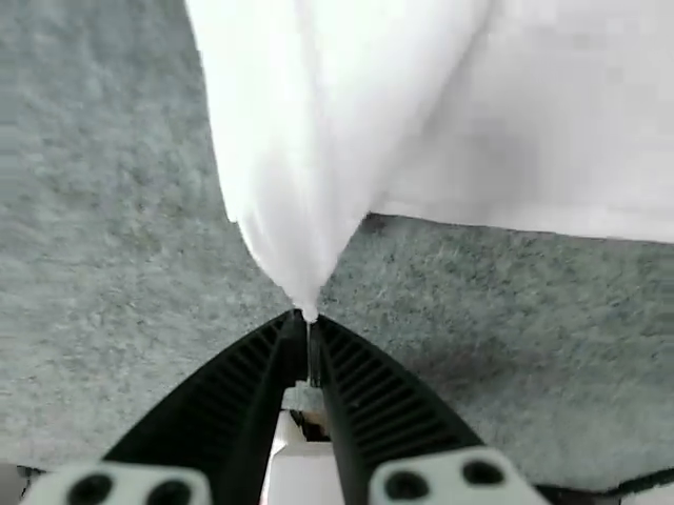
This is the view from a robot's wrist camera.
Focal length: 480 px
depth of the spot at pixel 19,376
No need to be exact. Somewhere near 8 inches.
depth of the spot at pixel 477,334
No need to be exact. Somewhere near 8 inches.
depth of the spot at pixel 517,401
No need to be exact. Somewhere near 9 inches.
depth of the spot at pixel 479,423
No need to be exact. Somewhere near 9 inches.
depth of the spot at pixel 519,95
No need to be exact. Somewhere near 5 inches.
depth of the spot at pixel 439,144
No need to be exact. Somewhere near 5 inches.
